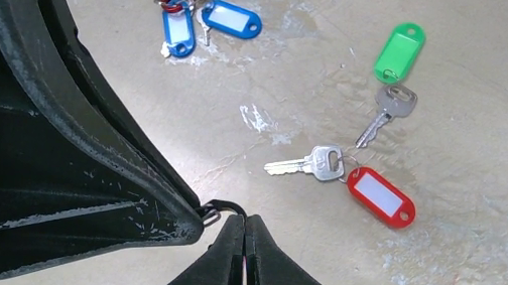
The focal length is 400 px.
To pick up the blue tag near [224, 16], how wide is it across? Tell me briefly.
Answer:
The width across the blue tag near [224, 16] works out to 2.2 cm.
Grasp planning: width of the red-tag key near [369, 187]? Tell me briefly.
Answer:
The true width of the red-tag key near [369, 187] is 2.2 cm.
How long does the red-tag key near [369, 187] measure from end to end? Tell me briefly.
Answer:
Measured along its longest side, the red-tag key near [369, 187] is about 4.9 cm.
